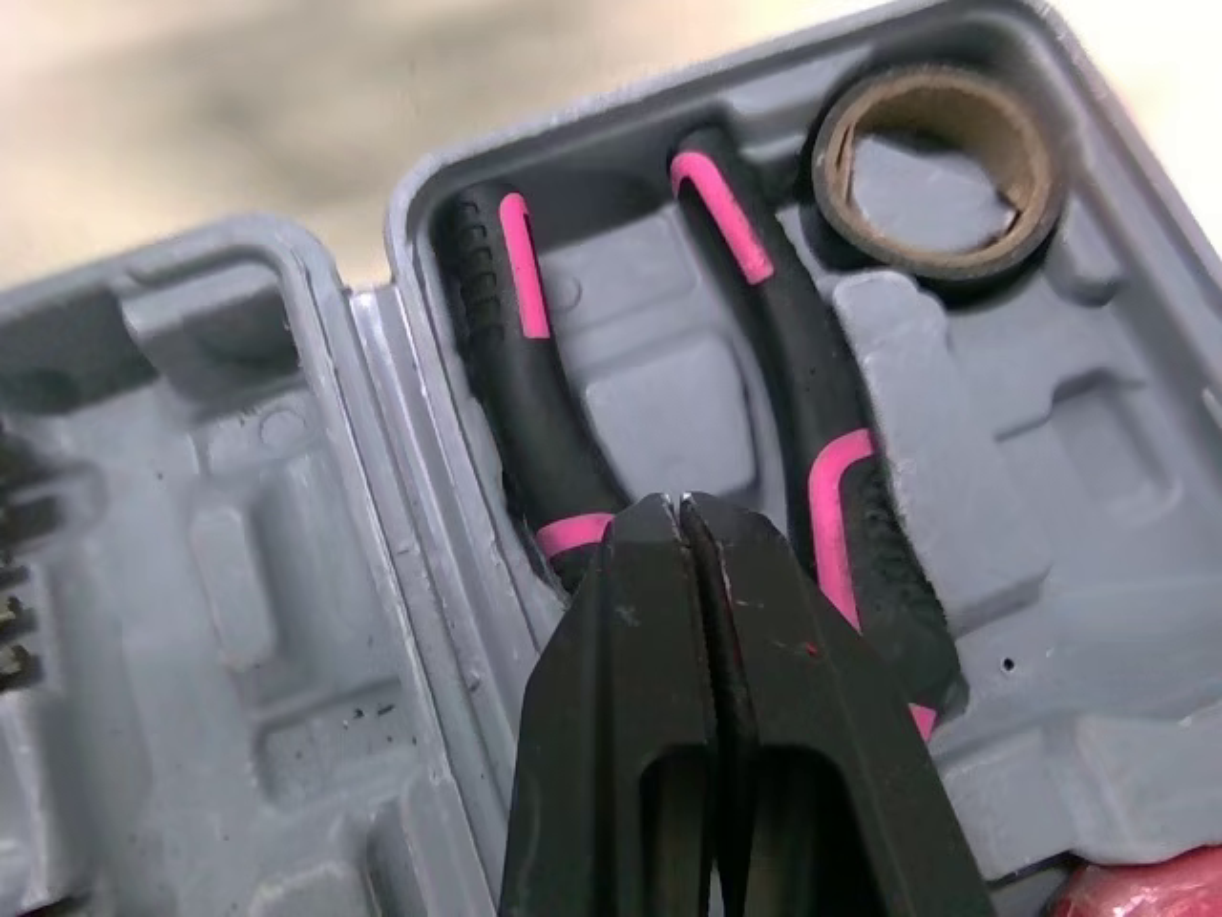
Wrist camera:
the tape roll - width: 38 mm
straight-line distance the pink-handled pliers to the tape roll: 46 mm
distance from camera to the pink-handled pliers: 110 mm
